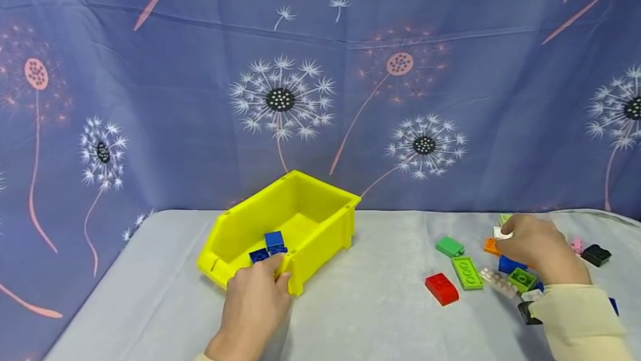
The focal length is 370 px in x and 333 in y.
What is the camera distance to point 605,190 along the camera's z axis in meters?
0.75

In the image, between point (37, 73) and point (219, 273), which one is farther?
point (219, 273)

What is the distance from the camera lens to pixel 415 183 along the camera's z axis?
74.4 centimetres

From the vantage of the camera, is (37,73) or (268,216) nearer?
(37,73)

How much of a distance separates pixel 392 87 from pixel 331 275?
370 mm

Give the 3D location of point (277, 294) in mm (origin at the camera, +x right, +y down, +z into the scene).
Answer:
(-53, 157, 482)

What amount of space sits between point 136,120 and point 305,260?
1.360ft

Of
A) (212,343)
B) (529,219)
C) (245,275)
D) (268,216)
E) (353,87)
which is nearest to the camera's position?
(212,343)

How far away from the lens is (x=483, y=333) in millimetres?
555

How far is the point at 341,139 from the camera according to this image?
689 mm

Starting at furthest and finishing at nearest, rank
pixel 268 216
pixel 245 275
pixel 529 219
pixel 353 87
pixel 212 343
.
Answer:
pixel 268 216 > pixel 353 87 > pixel 529 219 > pixel 245 275 > pixel 212 343

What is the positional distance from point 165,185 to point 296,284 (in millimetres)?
380

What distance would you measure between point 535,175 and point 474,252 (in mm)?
219

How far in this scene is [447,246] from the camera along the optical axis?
2.253 ft

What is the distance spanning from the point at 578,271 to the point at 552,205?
14.71 inches

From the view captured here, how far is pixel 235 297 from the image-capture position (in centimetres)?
46.6

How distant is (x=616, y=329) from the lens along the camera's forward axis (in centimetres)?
41.2

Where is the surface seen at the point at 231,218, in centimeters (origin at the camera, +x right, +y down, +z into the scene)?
(-14.8, 6.9, 63.5)

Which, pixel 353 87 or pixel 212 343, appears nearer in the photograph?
pixel 212 343

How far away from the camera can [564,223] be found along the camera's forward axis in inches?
29.67

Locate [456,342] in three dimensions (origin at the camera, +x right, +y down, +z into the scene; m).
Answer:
(0.193, 0.253, 0.545)

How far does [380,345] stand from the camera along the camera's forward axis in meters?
0.55

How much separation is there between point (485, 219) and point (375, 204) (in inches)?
8.99
